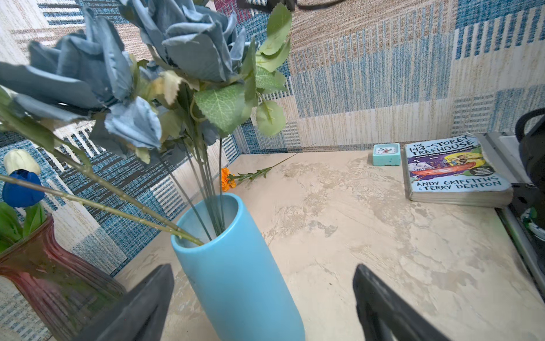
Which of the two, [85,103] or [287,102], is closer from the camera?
[85,103]

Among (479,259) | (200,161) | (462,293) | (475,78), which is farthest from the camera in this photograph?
(475,78)

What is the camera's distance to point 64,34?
39.0 centimetres

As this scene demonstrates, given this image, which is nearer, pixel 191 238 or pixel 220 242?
pixel 220 242

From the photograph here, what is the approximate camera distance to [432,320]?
258mm

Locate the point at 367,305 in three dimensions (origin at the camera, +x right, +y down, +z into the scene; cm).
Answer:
(4.1, 5.5, 8.9)

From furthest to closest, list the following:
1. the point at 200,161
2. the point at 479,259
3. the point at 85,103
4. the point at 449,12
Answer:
the point at 449,12 → the point at 479,259 → the point at 200,161 → the point at 85,103

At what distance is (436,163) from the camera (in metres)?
0.445

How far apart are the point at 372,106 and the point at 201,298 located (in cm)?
63.0

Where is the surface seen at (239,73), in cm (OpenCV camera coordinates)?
(-2.4, -6.6, 13.7)

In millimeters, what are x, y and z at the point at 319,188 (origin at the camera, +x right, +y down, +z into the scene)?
(121, 42, 525)

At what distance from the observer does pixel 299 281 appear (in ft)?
1.104

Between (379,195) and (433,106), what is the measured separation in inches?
11.70

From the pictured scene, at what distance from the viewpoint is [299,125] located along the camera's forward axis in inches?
29.04

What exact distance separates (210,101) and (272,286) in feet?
0.564

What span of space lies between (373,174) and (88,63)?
548 mm

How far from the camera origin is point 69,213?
16.46 inches

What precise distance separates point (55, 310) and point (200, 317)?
22.6 cm

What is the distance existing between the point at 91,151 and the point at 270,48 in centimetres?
50.9

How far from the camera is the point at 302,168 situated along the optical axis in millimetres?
631

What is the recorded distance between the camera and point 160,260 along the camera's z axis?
46.3 cm

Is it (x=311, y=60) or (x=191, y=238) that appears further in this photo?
(x=311, y=60)

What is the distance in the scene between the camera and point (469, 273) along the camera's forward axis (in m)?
0.288
